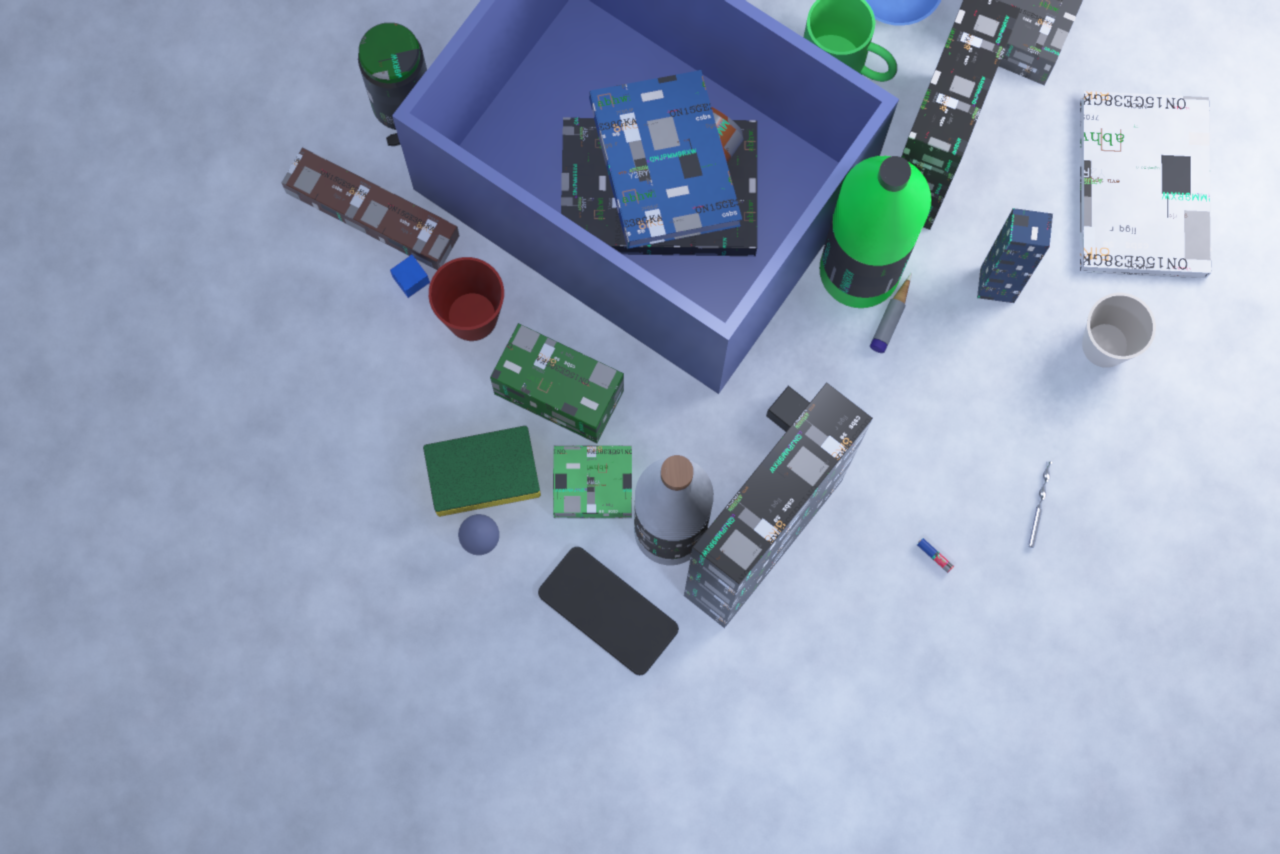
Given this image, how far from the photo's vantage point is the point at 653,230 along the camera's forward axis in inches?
85.95

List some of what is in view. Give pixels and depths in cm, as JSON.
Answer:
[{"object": "box", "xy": [557, 383], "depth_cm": 221.3}]

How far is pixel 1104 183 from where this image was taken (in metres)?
2.323

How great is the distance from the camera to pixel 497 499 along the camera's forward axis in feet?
7.313

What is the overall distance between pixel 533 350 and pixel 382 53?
34.2 cm

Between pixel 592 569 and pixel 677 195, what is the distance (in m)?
0.395

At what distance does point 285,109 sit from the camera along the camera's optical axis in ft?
7.736

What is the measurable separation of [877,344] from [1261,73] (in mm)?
535

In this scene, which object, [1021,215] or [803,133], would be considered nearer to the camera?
[1021,215]

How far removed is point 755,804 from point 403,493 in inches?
19.16

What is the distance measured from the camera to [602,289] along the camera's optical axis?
220.7 cm

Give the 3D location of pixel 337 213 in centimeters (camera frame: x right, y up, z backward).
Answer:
(-32.3, 22.8, -230.4)

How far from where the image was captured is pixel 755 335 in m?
2.263

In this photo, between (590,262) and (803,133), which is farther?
(803,133)

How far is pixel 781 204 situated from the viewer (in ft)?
7.660

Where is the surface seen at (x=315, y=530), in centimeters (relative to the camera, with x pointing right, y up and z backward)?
(-33.9, -10.8, -225.4)

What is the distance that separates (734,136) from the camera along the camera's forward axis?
2257 millimetres

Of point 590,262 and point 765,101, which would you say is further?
point 765,101
